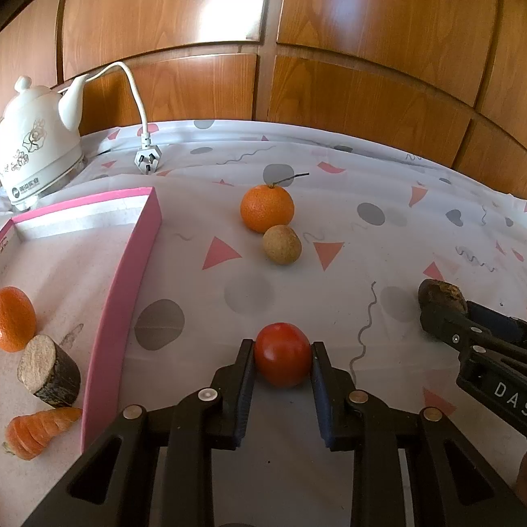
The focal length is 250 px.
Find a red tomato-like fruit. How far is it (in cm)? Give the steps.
Position in the image: (282, 350)
Endpoints: (254, 355), (311, 355)
Span in pixels = 311 - 254 = 57 px
Actual span: about 2.5 cm
Distance from the camera = focal length * actual span / span in pixels = 250 * 2.5 / 57 = 11.0 cm
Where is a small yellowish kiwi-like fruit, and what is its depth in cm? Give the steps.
Position in the image: (282, 246)
Endpoints: (271, 227), (292, 262)
Span in pixels = sqrt((292 - 271)^2 + (262 - 227)^2) = 41 px
Actual span: about 2.6 cm
Distance from the camera = focal length * actual span / span in pixels = 250 * 2.6 / 41 = 15.9 cm
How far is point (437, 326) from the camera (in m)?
0.129
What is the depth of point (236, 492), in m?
0.075
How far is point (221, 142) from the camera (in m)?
0.301
